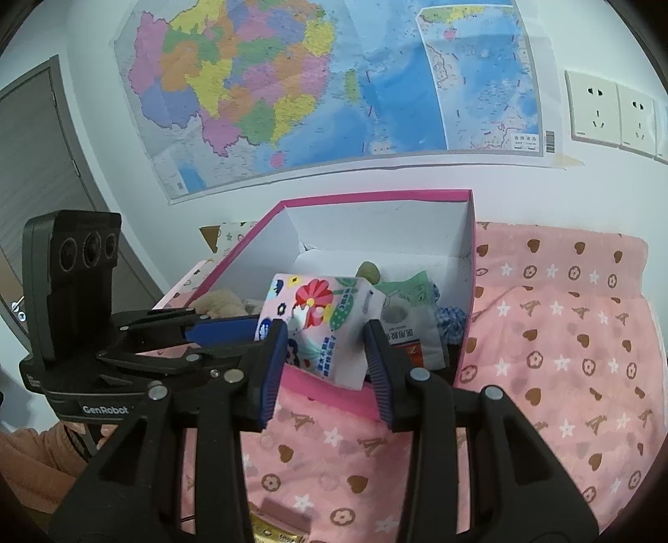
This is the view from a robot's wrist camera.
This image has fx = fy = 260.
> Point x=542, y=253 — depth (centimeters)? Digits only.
24.8
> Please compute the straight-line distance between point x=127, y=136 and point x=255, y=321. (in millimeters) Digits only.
894
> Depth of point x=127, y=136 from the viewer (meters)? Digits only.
0.603
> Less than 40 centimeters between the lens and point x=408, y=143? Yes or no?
yes
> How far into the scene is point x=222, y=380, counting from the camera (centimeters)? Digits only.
7.4
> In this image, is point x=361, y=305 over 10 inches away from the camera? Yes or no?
no
